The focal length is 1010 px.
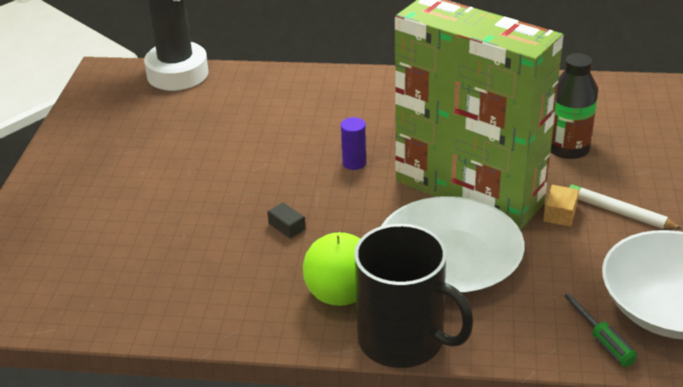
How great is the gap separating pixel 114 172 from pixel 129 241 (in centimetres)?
13.6

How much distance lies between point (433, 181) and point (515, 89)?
18.1 centimetres

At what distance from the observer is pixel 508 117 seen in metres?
1.050

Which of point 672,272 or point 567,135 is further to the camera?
point 567,135

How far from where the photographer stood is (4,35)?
2060 mm

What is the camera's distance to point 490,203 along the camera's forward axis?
3.706 ft

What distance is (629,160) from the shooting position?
1.222m

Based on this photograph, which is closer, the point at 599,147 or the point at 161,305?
the point at 161,305

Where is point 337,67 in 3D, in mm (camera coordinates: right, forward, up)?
(-5, 1419, 177)

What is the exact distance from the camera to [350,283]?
1001mm

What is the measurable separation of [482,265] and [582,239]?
12.2 cm

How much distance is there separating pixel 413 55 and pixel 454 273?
0.777 feet

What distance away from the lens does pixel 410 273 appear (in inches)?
39.55

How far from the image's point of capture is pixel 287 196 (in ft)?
3.904

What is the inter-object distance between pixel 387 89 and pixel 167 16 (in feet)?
1.011

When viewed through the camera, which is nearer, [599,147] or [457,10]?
[457,10]

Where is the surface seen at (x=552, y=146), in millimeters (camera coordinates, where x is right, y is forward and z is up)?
(257, 1231, 57)

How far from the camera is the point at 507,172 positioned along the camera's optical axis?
109.1 centimetres

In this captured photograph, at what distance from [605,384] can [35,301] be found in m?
0.584

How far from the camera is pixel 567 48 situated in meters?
2.845

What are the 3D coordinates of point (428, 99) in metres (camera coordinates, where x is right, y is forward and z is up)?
(0.094, 1.105, 0.102)
